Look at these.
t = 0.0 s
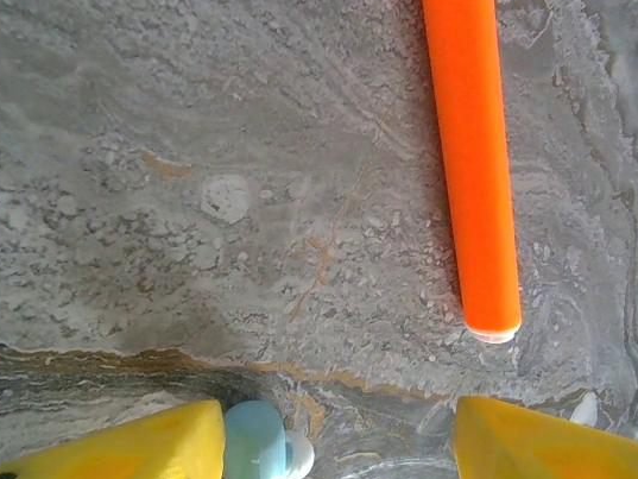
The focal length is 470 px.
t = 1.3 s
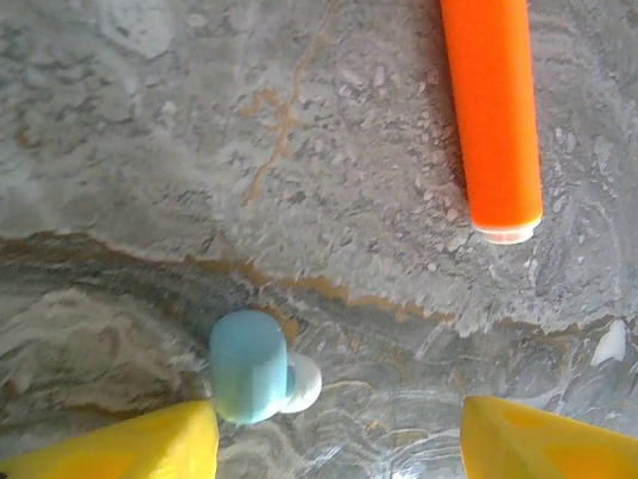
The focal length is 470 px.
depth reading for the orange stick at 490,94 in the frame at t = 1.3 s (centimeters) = 9
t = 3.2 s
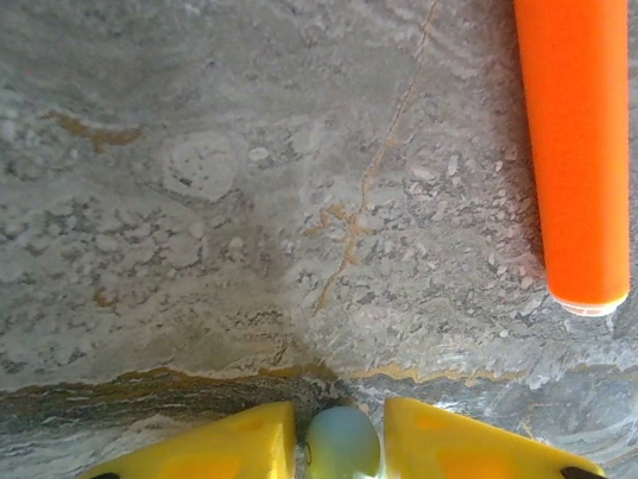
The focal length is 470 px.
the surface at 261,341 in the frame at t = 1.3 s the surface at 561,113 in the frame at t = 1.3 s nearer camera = surface at 261,341 in the frame at t = 1.3 s
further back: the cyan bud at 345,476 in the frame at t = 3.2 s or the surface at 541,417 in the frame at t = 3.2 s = surface at 541,417 in the frame at t = 3.2 s
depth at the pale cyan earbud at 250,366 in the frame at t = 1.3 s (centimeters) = 8
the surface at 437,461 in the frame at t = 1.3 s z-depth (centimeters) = 14
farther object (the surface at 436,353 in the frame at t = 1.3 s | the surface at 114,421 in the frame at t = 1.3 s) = surface at 436,353 in the frame at t = 1.3 s
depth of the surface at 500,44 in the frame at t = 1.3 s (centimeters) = 9
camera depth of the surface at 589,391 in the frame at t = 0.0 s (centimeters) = 19
